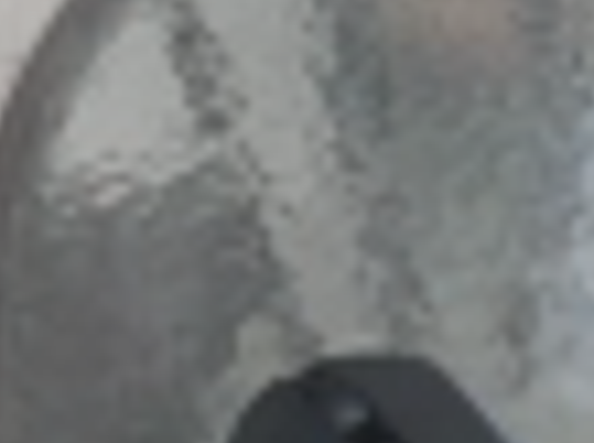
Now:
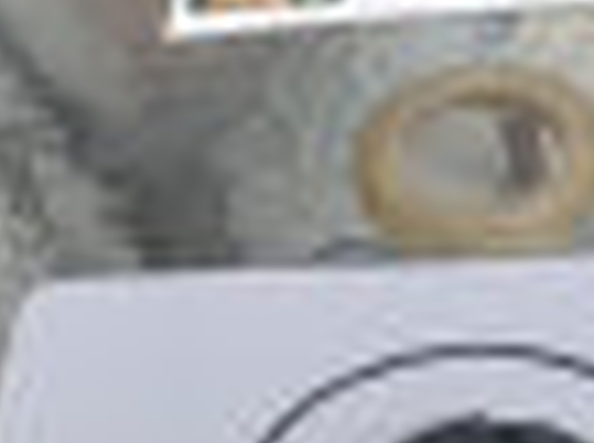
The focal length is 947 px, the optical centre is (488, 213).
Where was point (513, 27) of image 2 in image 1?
out of view
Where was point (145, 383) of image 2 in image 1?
out of view
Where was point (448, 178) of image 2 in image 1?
out of view
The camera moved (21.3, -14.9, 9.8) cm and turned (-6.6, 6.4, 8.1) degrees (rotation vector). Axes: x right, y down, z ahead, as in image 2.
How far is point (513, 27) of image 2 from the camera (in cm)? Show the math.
Same point in image 1: out of view, so can't triangulate
Estimated depth ~ 32.5 cm
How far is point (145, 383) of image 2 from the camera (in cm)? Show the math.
Same point in image 1: out of view, so can't triangulate
Estimated depth ~ 24.3 cm
